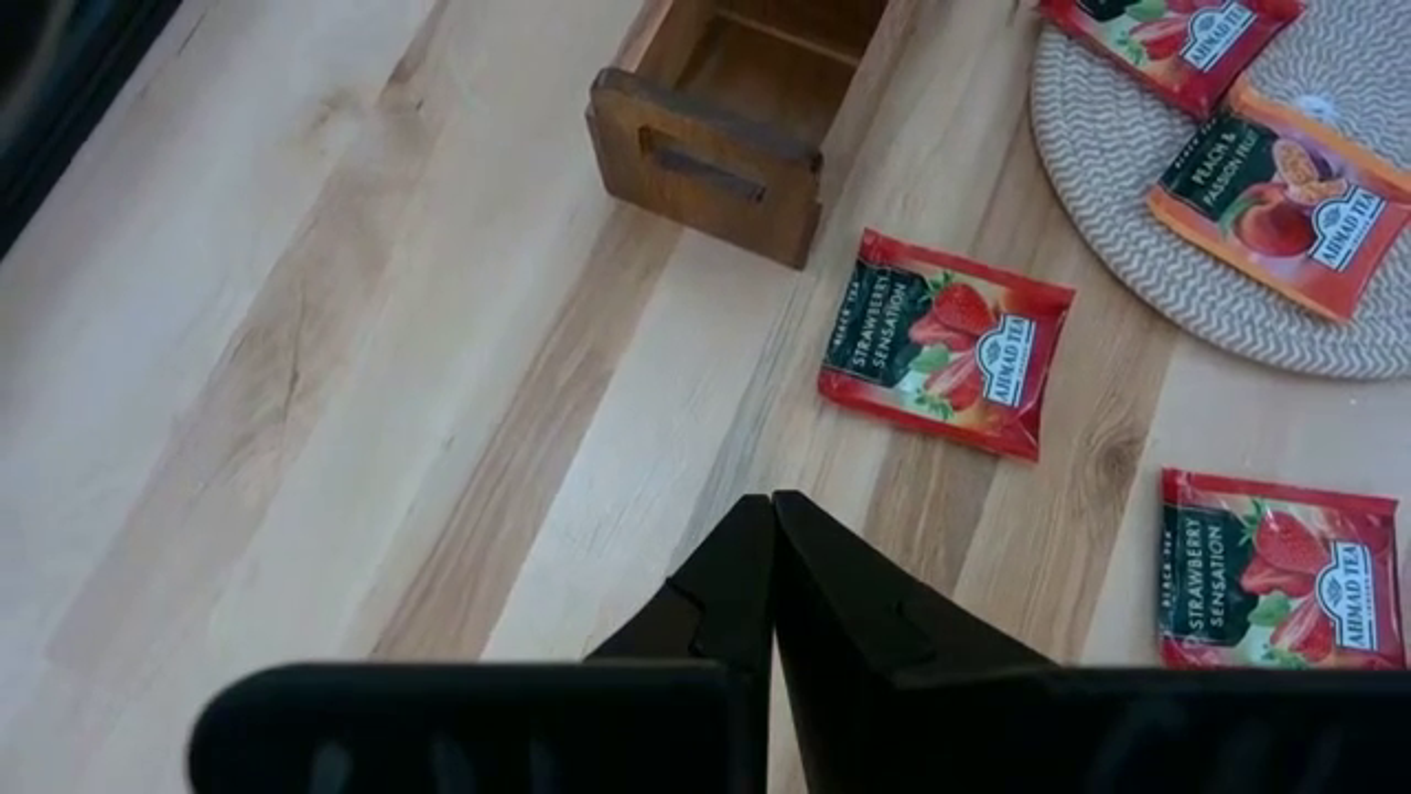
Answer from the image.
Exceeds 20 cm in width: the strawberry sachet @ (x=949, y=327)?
Nope
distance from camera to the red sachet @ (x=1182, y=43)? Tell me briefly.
Close to 26 cm.
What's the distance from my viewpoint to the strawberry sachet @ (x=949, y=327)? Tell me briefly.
Around 24 cm.
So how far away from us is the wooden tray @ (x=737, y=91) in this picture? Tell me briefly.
Around 27 cm.
